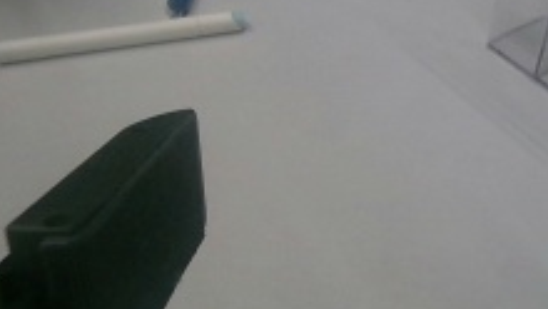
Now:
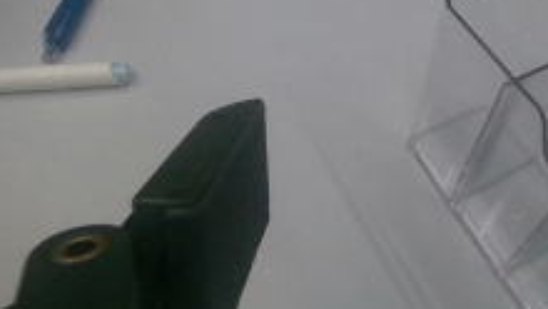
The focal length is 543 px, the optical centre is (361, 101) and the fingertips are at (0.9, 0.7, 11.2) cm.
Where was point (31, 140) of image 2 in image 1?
[176, 71]
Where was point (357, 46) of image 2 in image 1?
out of view
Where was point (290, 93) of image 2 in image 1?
[380, 26]
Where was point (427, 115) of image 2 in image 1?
[499, 27]
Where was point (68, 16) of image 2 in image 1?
out of view
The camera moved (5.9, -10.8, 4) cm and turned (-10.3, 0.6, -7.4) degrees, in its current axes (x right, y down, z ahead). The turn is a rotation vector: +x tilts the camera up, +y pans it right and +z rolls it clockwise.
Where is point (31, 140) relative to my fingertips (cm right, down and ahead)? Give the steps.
Same point in image 1: (176, 71)
Lens distortion: small
Without the rotation = (176, 71) rotated by (10.3, -0.6, 7.4) degrees = (176, -54)
Parallax in y = -54 - 140 = -194 px
Pixels from centre = -54 - 101 = -155 px
Depth = (focal length * move down - pixels from centre * move ahead) / parallax = (543 * (-10.8) - (-155) * 4) / (-194) = (-5864.4 - (-620)) / (-194) = -5244.4 / (-194) = 27.0 cm
Right of the camera ~ -16.6 cm
Down from the camera ~ 2.0 cm
Offset = (right, down, depth) - fingertips = (-16.6, 2.0, 27.0) - (0.9, 0.7, 11.2) = (-17.5, 1.3, 15.8) cm
Between the fingers? no
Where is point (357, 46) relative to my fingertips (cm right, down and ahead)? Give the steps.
Same point in image 1: out of view, so can't triangulate
Estimated depth ~ 33.2 cm
Right of the camera = (x - centre x) * depth / focal length = (357 - 361) * 33.2 / 543 = -0.2 cm
Down from the camera = (y - centre y) * depth / focal length = (46 - 101) * 33.2 / 543 = -3.4 cm
Offset = (right, down, depth) - fingertips = (-0.2, -3.4, 33.2) - (0.9, 0.7, 11.2) = (-1.1, -4.1, 22.0) cm
Between the fingers? no
